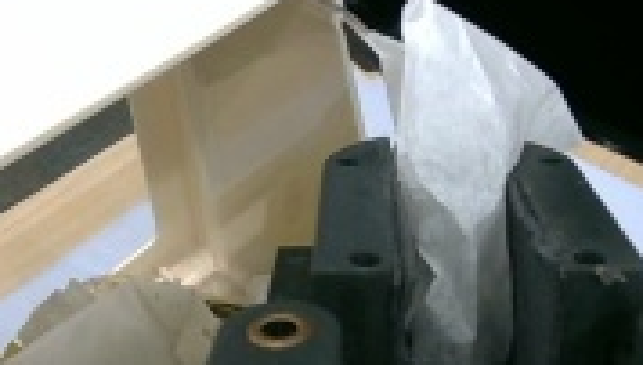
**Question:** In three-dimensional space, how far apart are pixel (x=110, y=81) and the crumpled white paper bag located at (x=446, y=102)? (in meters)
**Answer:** 0.063

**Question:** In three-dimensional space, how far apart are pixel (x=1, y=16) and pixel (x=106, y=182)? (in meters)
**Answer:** 0.357

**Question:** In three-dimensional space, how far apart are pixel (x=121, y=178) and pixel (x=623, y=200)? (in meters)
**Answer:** 0.309

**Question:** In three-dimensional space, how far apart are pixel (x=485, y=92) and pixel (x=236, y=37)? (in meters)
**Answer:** 0.104

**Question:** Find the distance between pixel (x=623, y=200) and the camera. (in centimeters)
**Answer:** 46.1

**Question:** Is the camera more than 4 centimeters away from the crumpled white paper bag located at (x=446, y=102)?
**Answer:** Yep

